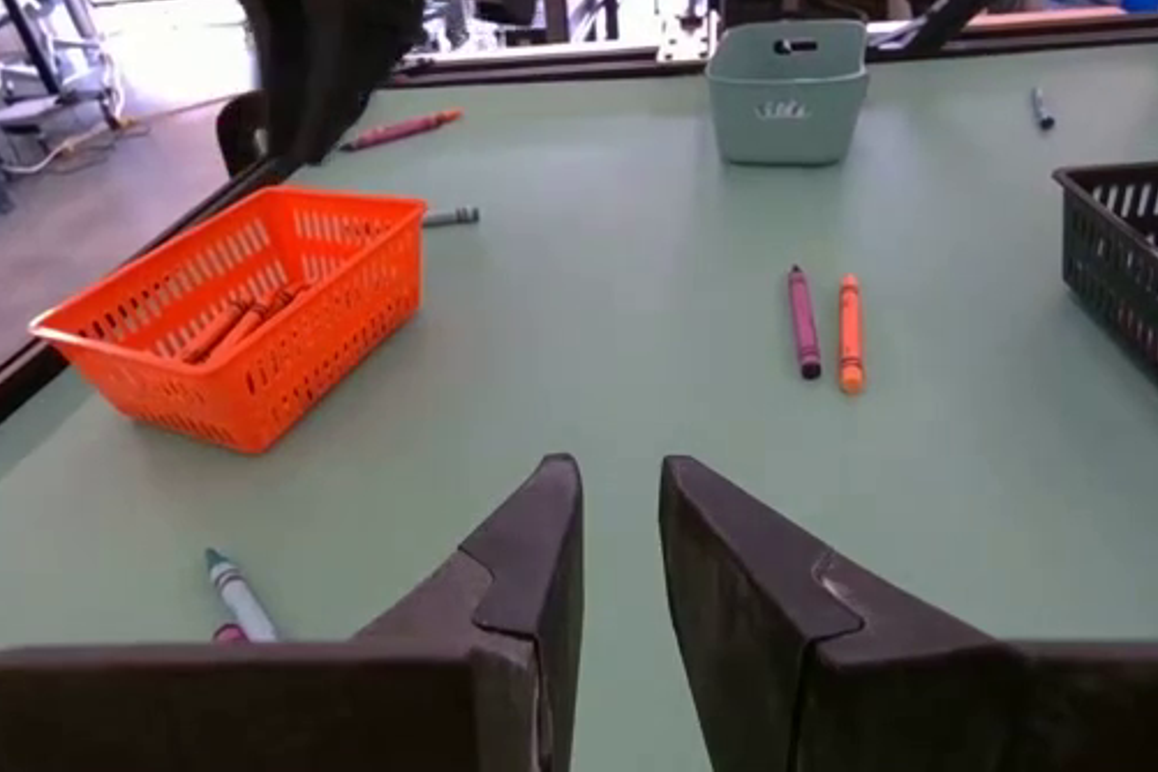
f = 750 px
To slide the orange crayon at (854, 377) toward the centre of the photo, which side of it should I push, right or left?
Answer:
right
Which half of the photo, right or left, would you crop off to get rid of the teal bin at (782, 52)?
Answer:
right
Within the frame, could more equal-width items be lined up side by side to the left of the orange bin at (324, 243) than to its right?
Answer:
no
